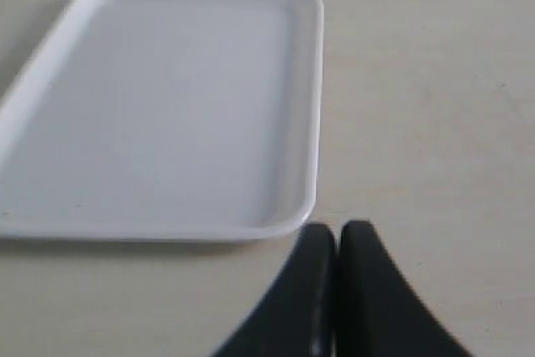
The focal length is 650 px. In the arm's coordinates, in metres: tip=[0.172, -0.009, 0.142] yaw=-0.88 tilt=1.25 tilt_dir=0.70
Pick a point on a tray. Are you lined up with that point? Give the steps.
Tray: at (157, 118)
Spot straight below the gripper: below the image
Error right in the image ≈ -0.113 m
Error up in the image ≈ 0.236 m
Image right, in the arm's axes = (cos(yaw), sin(yaw)) = (cos(-0.88), sin(-0.88)) = (0.637, -0.771)
Image up, in the arm's axes = (-sin(yaw), cos(yaw)) = (0.771, 0.637)
Move = error right × image right + error up × image up = -0.113 × (0.637, -0.771) + 0.236 × (0.771, 0.637) = (0.110, 0.237) m
Goal = tip + move = (0.172, -0.009) + (0.110, 0.237) = (0.282, 0.228) m
Length of the move = √(0.110² + 0.237²) = 0.261 m
Lined up (within 0.02 m)? 0.261 ≥ 0.02, so no
